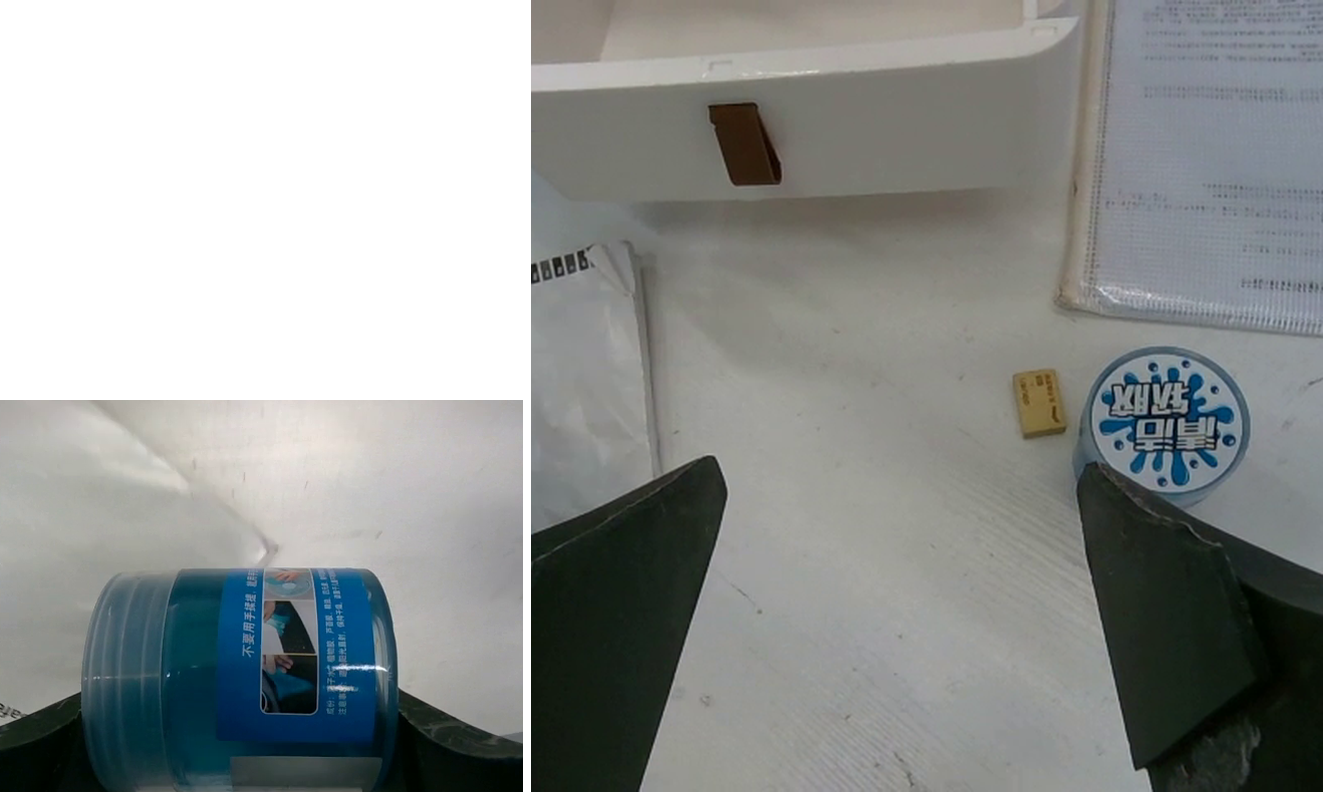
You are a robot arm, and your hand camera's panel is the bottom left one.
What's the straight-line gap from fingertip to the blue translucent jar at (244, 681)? 6.8 cm away.
